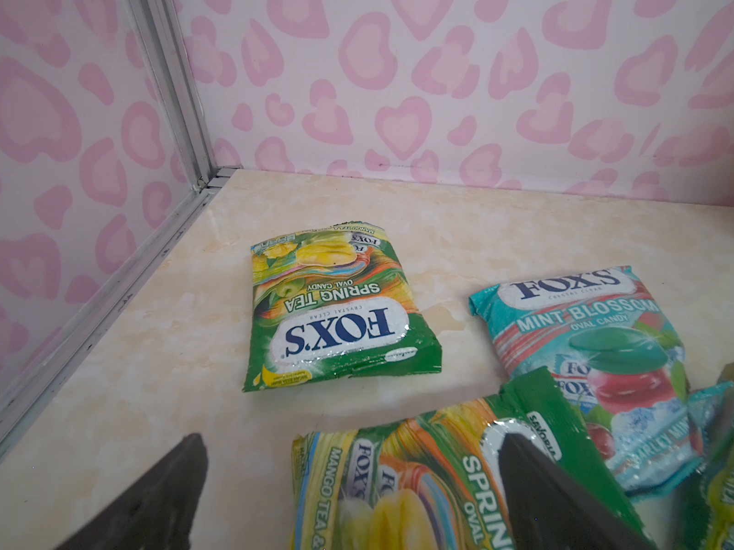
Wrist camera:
<question>With columns numbered from the left edge, is the column shift that would bring the bag at pixel 584,325 to the centre negative or positive?</question>
<answer>negative</answer>
<question>Which half of the photo could you skip when looking for the bag at pixel 584,325, left or right?</question>
<answer>left</answer>
